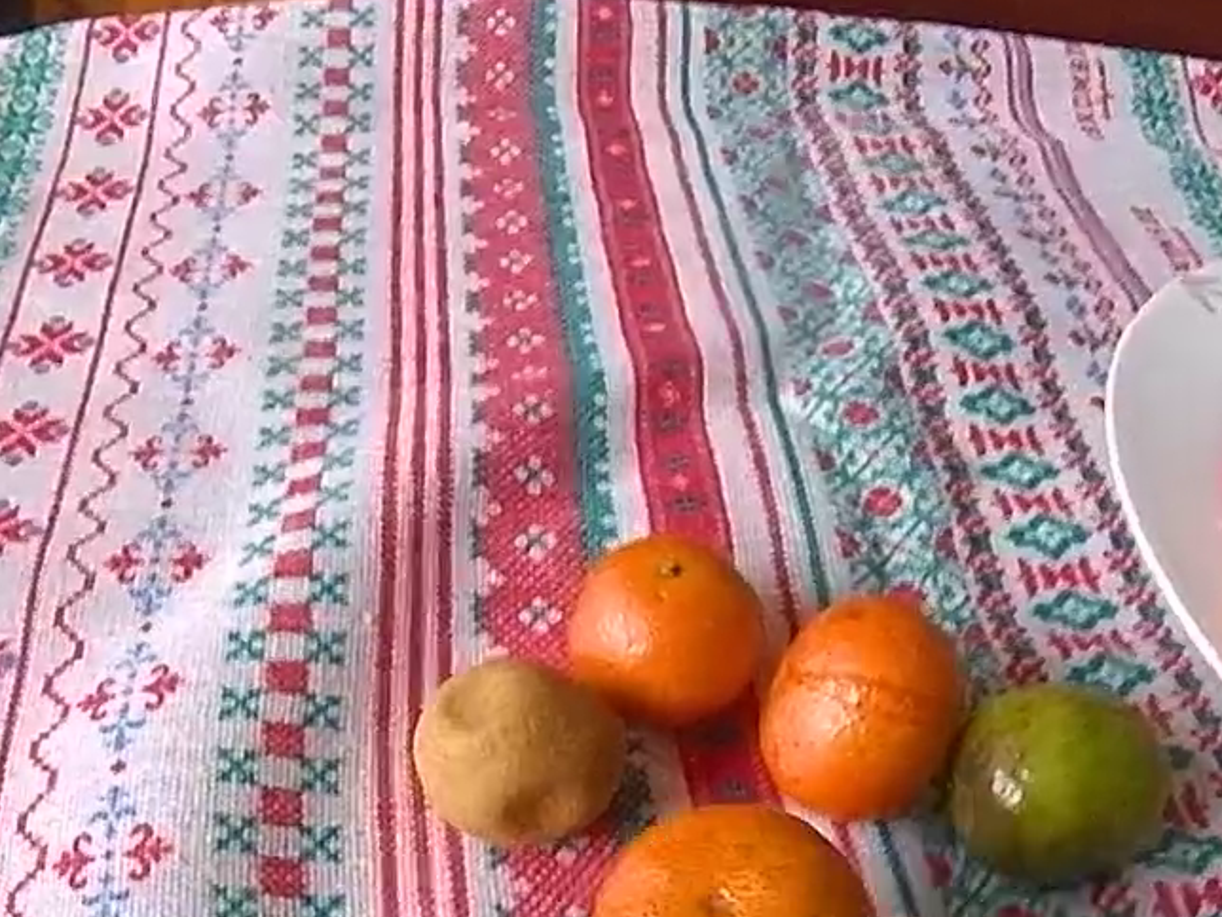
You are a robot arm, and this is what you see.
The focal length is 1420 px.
For grasp planning: is the width of the green fruit at pixel (1061,777) less than 1.7cm?
[A] No
[B] Yes
Answer: A
Would the green fruit at pixel (1061,777) need to be nudged right or left to be horizontally centred in the image?
[A] right
[B] left
Answer: B
